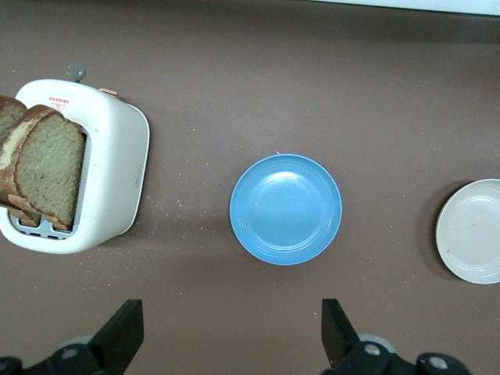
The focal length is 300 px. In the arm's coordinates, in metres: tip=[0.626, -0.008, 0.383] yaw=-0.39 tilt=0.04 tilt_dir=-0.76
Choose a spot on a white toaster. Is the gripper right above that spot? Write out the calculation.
White toaster: pixel (115, 126)
Going straight down, the gripper lands at: (239, 204)
Gap right in the image ~ -0.158 m
Gap up in the image ~ 0.125 m
Image right, in the arm's axes = (cos(yaw), sin(yaw)) = (cos(-0.39), sin(-0.39)) = (0.925, -0.380)
Image up, in the arm's axes = (-sin(yaw), cos(yaw)) = (0.380, 0.925)
Move = gap right * image right + gap up * image up = -0.158 * (0.925, -0.380) + 0.125 * (0.380, 0.925) = (-0.099, 0.176) m
New position = tip + move = (0.626, -0.008) + (-0.099, 0.176) = (0.527, 0.168) m
Length of the move = sqrt((-0.099)**2 + 0.176**2) = 0.202 m
Lined up (within 0.02 m)? 0.202 >= 0.02, so no
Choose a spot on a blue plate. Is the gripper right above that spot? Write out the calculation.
Blue plate: pixel (285, 208)
Going straight down, the gripper lands at: (239, 204)
Gap right in the image ~ 0.082 m
Gap up in the image ~ -0.011 m
Image right, in the arm's axes = (cos(yaw), sin(yaw)) = (cos(-0.39), sin(-0.39)) = (0.925, -0.380)
Image up, in the arm's axes = (-sin(yaw), cos(yaw)) = (0.380, 0.925)
Move = gap right * image right + gap up * image up = 0.082 * (0.925, -0.380) + (-0.011) * (0.380, 0.925) = (0.072, -0.041) m
New position = tip + move = (0.626, -0.008) + (0.072, -0.041) = (0.698, -0.049) m
Length of the move = sqrt(0.072**2 + (-0.041)**2) = 0.083 m
Lined up (within 0.02 m)? 0.083 >= 0.02, so no
